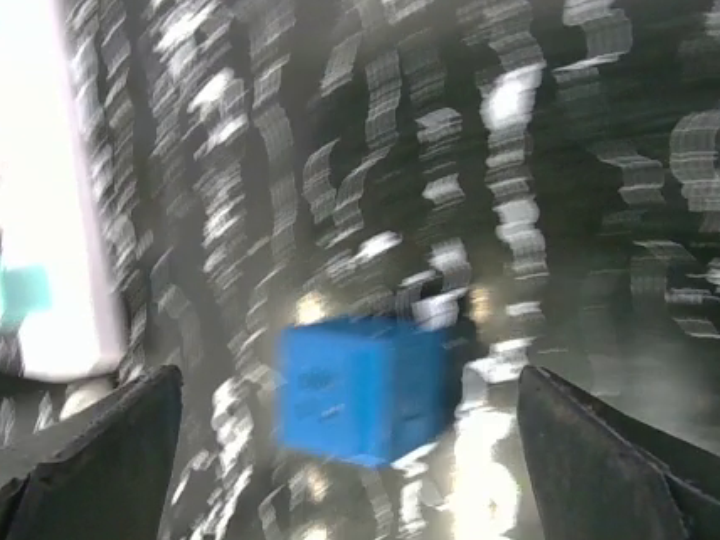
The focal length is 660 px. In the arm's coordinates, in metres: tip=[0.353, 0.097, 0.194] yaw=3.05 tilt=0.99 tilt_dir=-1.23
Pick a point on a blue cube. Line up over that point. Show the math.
Blue cube: at (365, 377)
Where the gripper would land: (565, 332)
Gap right in the image ≈ -0.072 m
Gap up in the image ≈ -0.019 m
Image right, in the arm's axes = (cos(yaw), sin(yaw)) = (cos(3.05), sin(3.05)) = (-0.996, 0.091)
Image up, in the arm's axes = (-sin(yaw), cos(yaw)) = (-0.091, -0.996)
Move = gap right × image right + gap up × image up = -0.072 × (-0.996, 0.091) + (-0.019) × (-0.091, -0.996) = (0.073, 0.012) m
New position = tip + move = (0.353, 0.097) + (0.073, 0.012) = (0.426, 0.109) m
Length of the move = √(0.073² + 0.012²) = 0.074 m
Lined up to begin with (within 0.02 m)? 0.074 ≥ 0.02, so no
